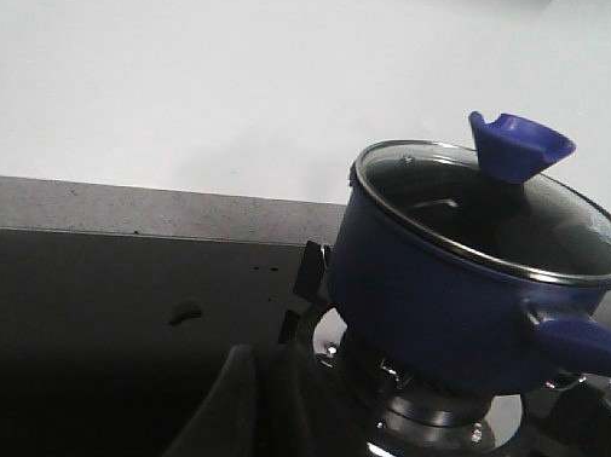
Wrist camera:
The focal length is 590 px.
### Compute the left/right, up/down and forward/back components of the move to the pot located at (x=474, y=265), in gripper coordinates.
Right: 10.3 cm, down: 5.1 cm, forward: 16.6 cm.

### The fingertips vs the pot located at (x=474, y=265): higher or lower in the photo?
Lower.

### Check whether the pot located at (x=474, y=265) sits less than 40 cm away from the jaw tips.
Yes.

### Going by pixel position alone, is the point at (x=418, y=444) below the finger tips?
Yes.

